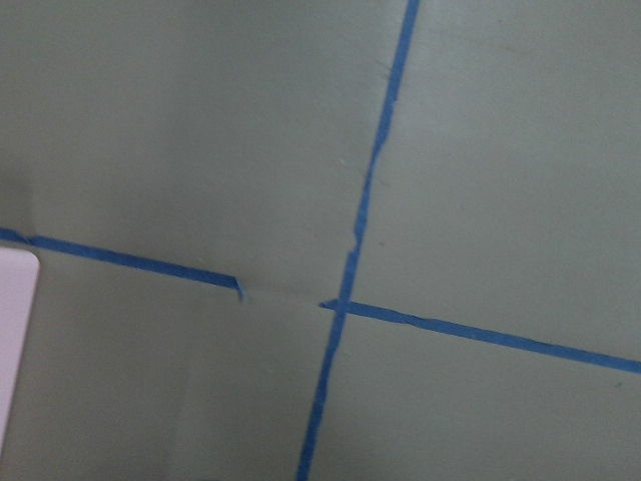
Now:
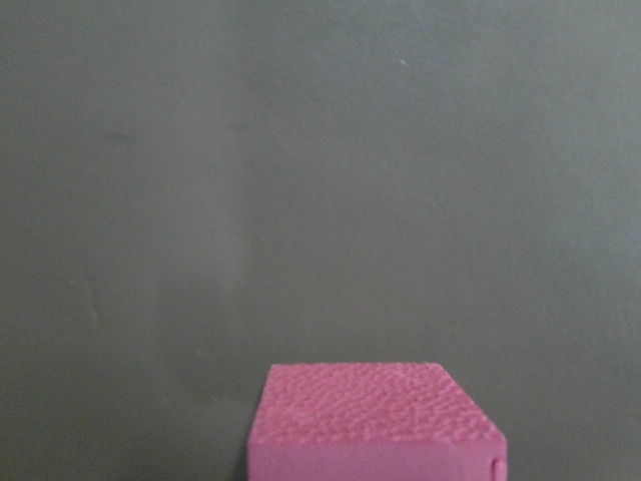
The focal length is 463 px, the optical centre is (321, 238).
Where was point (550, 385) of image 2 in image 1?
out of view
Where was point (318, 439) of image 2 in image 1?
out of view
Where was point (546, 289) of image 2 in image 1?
out of view
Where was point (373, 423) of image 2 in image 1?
out of view
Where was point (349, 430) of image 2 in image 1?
out of view
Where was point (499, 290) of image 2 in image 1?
out of view
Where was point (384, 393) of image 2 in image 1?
out of view
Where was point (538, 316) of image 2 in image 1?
out of view
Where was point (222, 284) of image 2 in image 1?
out of view
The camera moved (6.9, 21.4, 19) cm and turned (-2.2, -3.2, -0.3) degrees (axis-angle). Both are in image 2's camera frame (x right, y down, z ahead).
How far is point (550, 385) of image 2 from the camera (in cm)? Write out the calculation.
In image 1: out of view, so can't triangulate
Depth ≈ 19.5 cm
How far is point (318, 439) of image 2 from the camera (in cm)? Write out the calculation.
In image 1: out of view, so can't triangulate
Depth ≈ 10.3 cm
